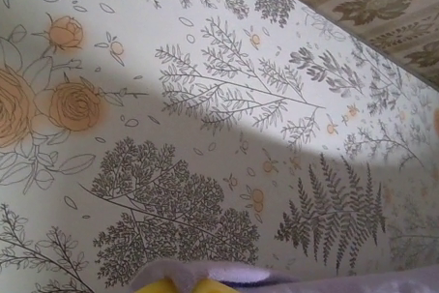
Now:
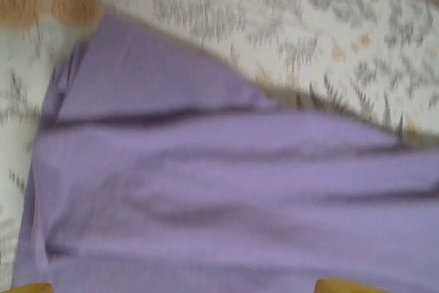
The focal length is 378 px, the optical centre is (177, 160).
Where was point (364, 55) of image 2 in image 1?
[352, 126]
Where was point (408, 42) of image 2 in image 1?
[385, 106]
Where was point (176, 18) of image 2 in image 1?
[187, 104]
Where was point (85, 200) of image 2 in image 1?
out of view
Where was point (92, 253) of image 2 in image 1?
out of view
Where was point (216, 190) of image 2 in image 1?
out of view
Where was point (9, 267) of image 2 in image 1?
out of view
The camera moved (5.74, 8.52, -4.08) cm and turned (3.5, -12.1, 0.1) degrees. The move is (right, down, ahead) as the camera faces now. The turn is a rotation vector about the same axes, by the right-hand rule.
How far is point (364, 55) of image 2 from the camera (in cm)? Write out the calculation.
In image 1: (352, 126)
Lens distortion: small
Without the rotation = (352, 126) rotated by (-3.5, 12.1, -0.1) degrees = (460, 146)
Disparity in x = 460 - 364 = 96 px
Pixels from centre = 460 - 177 = 283 px
Depth = (focal length * move right - pixels from centre * move ahead) / disparity = (378 * 5.74 - 283 * (-4.08)) / 96 = (2169.72 - (-1154.64)) / 96 = 3324.36 / 96 = 34.6 cm
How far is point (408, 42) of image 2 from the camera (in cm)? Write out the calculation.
In image 1: (385, 106)
Lens distortion: small
Without the rotation = (385, 106) rotated by (-3.5, 12.1, -0.1) degrees = (502, 122)
Disparity in x = 502 - 408 = 94 px
Pixels from centre = 502 - 177 = 325 px
Depth = (focal length * move right - pixels from centre * move ahead) / disparity = (378 * 5.74 - 325 * (-4.08)) / 94 = (2169.72 - (-1326)) / 94 = 3495.72 / 94 = 37.2 cm
